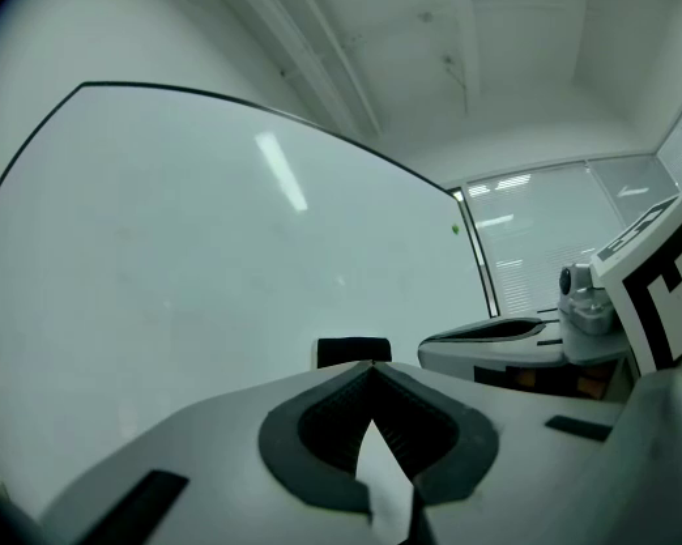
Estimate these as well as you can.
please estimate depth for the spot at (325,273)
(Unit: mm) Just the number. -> 295
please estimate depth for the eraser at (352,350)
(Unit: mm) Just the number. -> 252
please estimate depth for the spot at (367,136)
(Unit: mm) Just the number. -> 1989
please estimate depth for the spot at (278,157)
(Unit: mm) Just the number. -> 320
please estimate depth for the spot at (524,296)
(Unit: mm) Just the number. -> 1041
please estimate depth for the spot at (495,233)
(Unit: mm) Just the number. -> 1203
